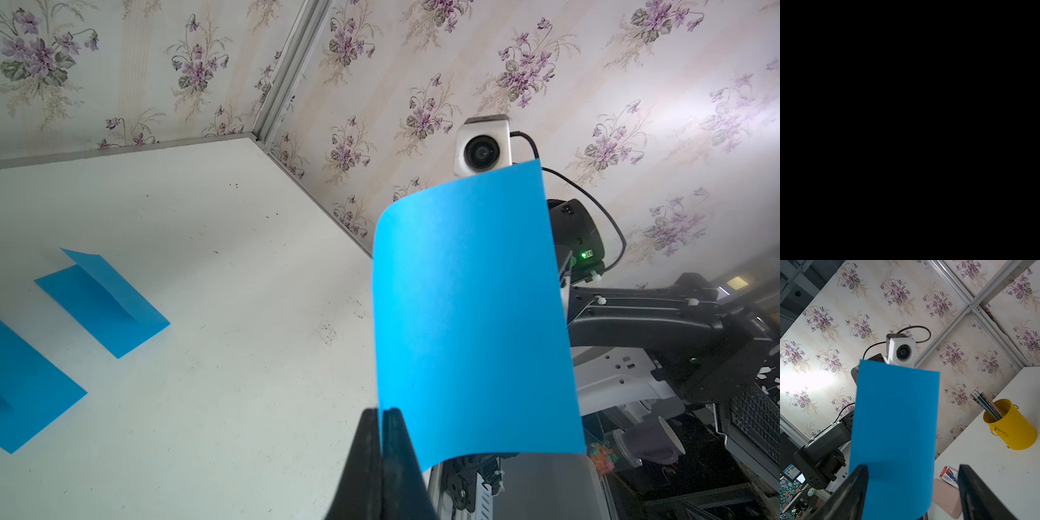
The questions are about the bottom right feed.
The distance from the camera to the yellow pencil cup at 1010,426 is 40.8 centimetres.
Laterally, the yellow pencil cup at 1010,426 lies away from the gripper tips by 28.0 centimetres to the right.
